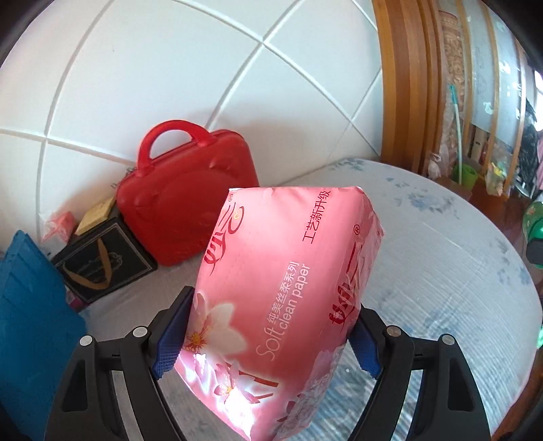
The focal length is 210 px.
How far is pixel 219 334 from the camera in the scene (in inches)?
2.98

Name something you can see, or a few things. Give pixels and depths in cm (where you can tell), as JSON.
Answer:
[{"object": "pink tissue pack", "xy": [285, 292], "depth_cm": 7.1}, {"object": "blue crate", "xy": [31, 305]}]

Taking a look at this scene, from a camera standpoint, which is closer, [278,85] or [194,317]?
[194,317]

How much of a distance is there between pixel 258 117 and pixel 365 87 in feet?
1.51

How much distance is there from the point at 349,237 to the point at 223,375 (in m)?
0.07

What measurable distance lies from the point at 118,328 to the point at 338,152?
0.87m

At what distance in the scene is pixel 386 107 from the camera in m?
0.58

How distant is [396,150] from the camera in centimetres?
67.6

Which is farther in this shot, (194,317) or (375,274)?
(375,274)

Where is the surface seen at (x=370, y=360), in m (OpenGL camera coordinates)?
(0.040, -0.051, -0.064)

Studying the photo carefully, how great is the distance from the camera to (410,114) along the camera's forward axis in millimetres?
591

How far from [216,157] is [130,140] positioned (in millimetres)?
245

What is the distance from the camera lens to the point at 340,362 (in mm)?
264

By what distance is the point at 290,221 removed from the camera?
82 mm

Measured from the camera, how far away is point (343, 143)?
2.250 feet

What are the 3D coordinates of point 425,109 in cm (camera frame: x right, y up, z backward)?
(64.4, 50.1, -56.1)

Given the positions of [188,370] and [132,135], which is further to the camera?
[132,135]

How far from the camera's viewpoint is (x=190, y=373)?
7.8 centimetres
